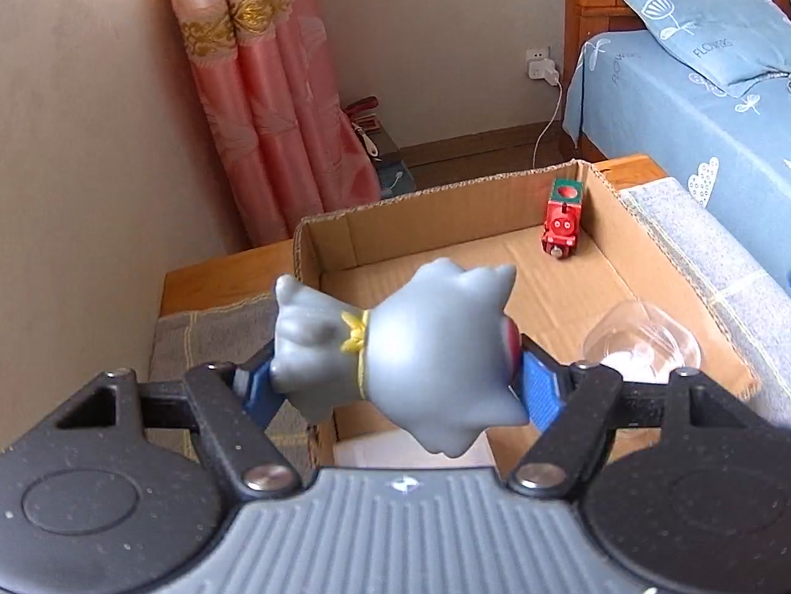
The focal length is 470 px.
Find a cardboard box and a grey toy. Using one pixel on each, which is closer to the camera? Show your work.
Cardboard box: pixel (359, 253), depth: about 39.0 cm
Grey toy: pixel (435, 353), depth: about 11.7 cm
Compare the depths: 11.7 < 39.0
Closer to the camera: grey toy
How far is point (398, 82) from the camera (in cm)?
132.9
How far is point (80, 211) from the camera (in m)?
0.293
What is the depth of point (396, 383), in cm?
11.7
